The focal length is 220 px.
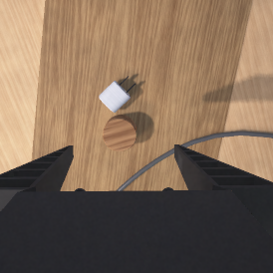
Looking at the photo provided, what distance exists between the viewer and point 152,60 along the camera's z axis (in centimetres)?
27.6

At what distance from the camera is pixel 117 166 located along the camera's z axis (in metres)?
0.318

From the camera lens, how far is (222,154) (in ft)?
1.039

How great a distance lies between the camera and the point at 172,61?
277 mm

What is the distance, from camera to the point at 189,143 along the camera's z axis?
30.4 centimetres

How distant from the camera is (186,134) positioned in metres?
0.306

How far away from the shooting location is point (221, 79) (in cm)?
28.6

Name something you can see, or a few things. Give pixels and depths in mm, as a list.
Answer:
- plug (115, 96): 267 mm
- cylinder (120, 132): 277 mm

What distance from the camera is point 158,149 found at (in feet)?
1.024
